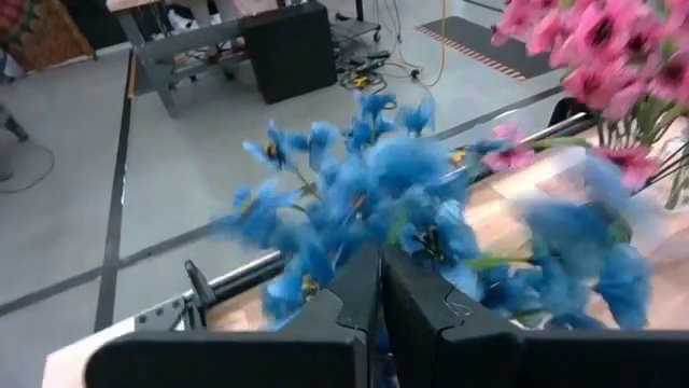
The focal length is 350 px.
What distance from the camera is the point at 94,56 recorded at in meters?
4.07

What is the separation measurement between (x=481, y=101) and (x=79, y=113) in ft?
10.88

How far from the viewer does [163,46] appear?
243.3 centimetres

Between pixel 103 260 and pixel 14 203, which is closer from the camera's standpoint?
pixel 103 260

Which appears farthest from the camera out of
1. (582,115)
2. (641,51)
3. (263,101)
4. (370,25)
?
(370,25)

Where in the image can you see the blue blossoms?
(366, 189)

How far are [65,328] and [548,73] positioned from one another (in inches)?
124.12

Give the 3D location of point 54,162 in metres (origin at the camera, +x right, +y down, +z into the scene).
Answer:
(-2.108, -0.250, 2.478)

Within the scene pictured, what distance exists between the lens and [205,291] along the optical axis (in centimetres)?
43.8

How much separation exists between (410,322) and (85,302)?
1.94 m

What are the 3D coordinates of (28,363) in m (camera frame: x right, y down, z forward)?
(-1.250, 0.652, 1.356)

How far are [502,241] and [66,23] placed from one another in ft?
16.65

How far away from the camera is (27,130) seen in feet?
9.49

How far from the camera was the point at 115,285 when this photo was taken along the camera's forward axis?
1.59 meters

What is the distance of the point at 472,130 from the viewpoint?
208.8cm

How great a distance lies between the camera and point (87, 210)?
2.02 m

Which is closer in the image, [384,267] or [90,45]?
[384,267]

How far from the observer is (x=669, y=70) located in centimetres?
17.0
